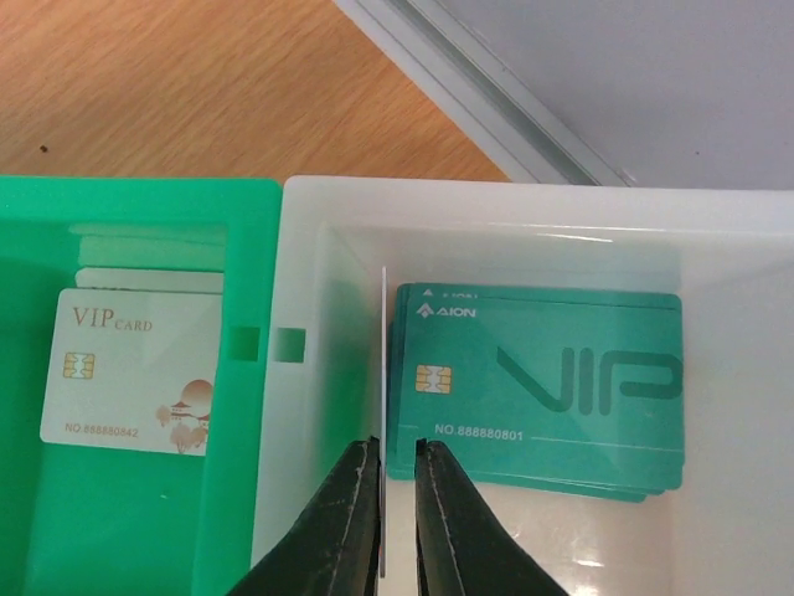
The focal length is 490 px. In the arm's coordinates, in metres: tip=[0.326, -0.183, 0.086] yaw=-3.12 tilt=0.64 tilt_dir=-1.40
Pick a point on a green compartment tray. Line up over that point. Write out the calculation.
Green compartment tray: pixel (103, 522)
Where the gripper would land: (418, 435)
Gap right in the image ≈ -0.112 m
Gap up in the image ≈ -0.033 m
Image right, in the arm's axes = (cos(yaw), sin(yaw)) = (cos(-3.12), sin(-3.12)) = (-1.000, -0.022)
Image up, in the arm's axes = (-sin(yaw), cos(yaw)) = (0.022, -1.000)
Move = gap right * image right + gap up * image up = -0.112 * (-1.000, -0.022) + (-0.033) * (0.022, -1.000) = (0.111, 0.035) m
New position = tip + move = (0.326, -0.183) + (0.111, 0.035) = (0.437, -0.148) m
Distance to move = sqrt(0.111^2 + 0.035^2) = 0.116 m
Lined up already (within 0.02 m)? 0.116 >= 0.02, so no
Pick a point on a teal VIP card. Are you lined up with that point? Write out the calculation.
Teal VIP card: pixel (550, 388)
Where the gripper would land: (418, 435)
Gap right in the image ≈ 0.041 m
Gap up in the image ≈ 0.014 m
Image right, in the arm's axes = (cos(yaw), sin(yaw)) = (cos(-3.12), sin(-3.12)) = (-1.000, -0.022)
Image up, in the arm's axes = (-sin(yaw), cos(yaw)) = (0.022, -1.000)
Move = gap right * image right + gap up * image up = 0.041 * (-1.000, -0.022) + 0.014 * (0.022, -1.000) = (-0.041, -0.015) m
New position = tip + move = (0.326, -0.183) + (-0.041, -0.015) = (0.285, -0.198) m
Distance to move = sqrt((-0.041)^2 + (-0.015)^2) = 0.044 m
Lined up (within 0.02 m)? 0.044 >= 0.02, so no
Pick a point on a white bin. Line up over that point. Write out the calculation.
White bin: pixel (717, 248)
Where the gripper would land: (418, 435)
Gap right in the image ≈ 0.064 m
Gap up in the image ≈ 0.043 m
Image right, in the arm's axes = (cos(yaw), sin(yaw)) = (cos(-3.12), sin(-3.12)) = (-1.000, -0.022)
Image up, in the arm's axes = (-sin(yaw), cos(yaw)) = (0.022, -1.000)
Move = gap right * image right + gap up * image up = 0.064 * (-1.000, -0.022) + 0.043 * (0.022, -1.000) = (-0.063, -0.044) m
New position = tip + move = (0.326, -0.183) + (-0.063, -0.044) = (0.263, -0.227) m
Distance to move = sqrt((-0.063)^2 + (-0.044)^2) = 0.077 m
Lined up already (within 0.02 m)? 0.077 >= 0.02, so no
